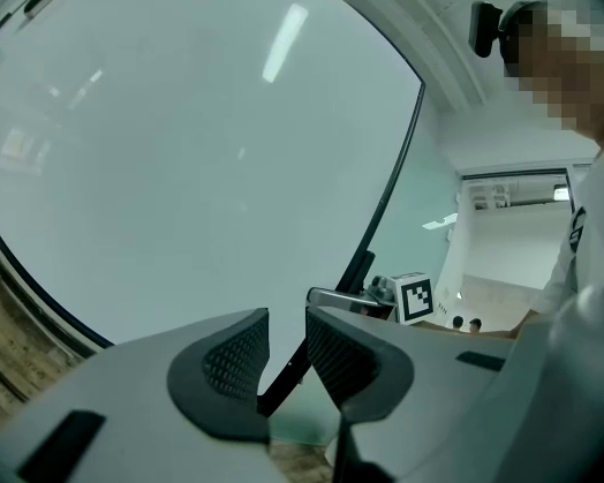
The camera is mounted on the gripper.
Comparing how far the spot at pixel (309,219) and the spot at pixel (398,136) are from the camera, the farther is the spot at pixel (398,136).
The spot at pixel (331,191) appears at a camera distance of 10.5 inches.
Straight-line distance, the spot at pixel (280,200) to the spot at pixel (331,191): 3.4 inches.
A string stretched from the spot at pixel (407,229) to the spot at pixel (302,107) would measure 36.9 inches.
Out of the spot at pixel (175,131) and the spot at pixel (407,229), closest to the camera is the spot at pixel (175,131).
